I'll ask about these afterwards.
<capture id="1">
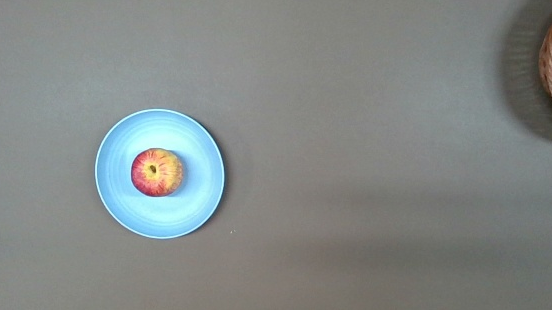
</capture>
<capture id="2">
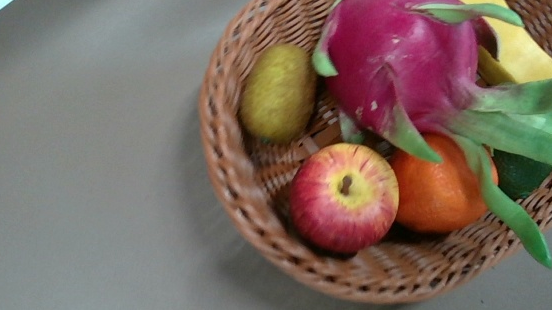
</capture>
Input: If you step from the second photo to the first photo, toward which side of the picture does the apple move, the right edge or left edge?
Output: left edge
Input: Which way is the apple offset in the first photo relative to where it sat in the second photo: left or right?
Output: left
